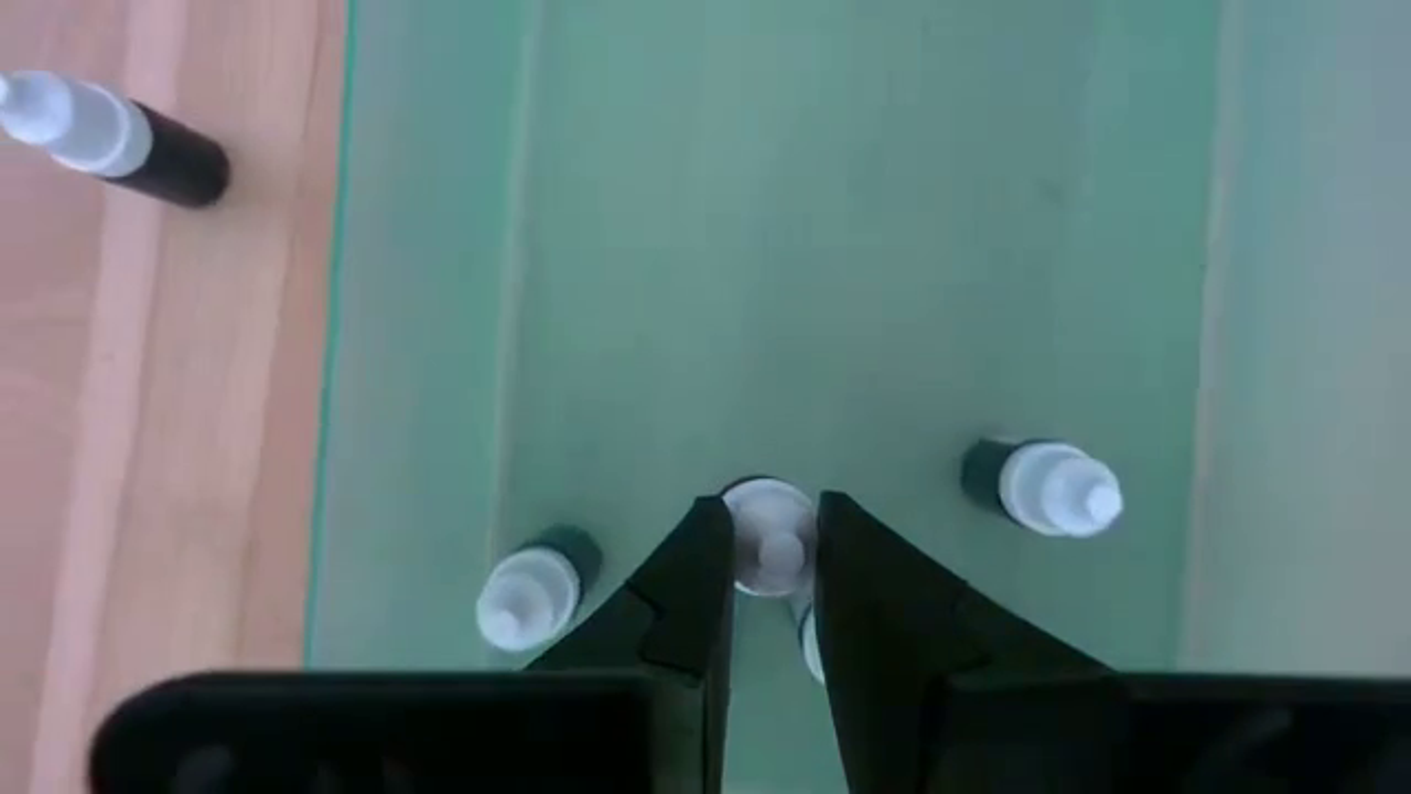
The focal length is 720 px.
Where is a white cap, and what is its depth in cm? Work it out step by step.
Location: (525, 605)
Endpoints: (504, 648), (553, 552)
Apparent size = √((553 − 504)² + (648 − 552)²) = 108 px
True size ≈ 2.0 cm
Depth = focal length × true size ÷ apparent size = 720 × 2.0 ÷ 108 = 13.3 cm
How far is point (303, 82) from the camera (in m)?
0.181
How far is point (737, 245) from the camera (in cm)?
17.4
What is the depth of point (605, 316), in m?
0.175
